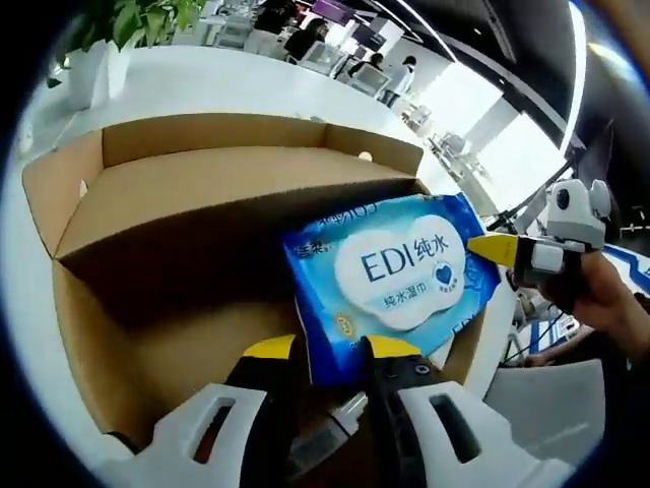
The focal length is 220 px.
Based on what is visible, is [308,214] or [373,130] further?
[373,130]

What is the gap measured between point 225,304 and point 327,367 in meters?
0.09

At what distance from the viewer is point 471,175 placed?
1.91m

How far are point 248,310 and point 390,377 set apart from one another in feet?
0.38

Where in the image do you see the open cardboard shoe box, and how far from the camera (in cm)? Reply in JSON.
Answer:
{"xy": [204, 193], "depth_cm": 8.7}

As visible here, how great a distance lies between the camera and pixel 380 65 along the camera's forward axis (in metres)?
2.31

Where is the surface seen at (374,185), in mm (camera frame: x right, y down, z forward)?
(34, -46, 169)

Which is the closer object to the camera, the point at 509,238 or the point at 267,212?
the point at 267,212

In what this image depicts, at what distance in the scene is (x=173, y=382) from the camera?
0.288 feet

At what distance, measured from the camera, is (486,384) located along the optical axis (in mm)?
240

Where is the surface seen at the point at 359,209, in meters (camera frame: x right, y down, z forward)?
(0.018, -0.023, 0.146)

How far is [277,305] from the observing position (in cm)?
16.1

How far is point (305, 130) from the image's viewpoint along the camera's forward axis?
0.871 ft

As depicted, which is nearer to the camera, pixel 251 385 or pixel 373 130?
pixel 251 385

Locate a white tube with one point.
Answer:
(325,432)

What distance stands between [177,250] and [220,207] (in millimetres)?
33

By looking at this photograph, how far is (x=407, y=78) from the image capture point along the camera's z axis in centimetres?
263.7

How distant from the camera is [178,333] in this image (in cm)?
10.9

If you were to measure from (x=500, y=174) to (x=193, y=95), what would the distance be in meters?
5.08
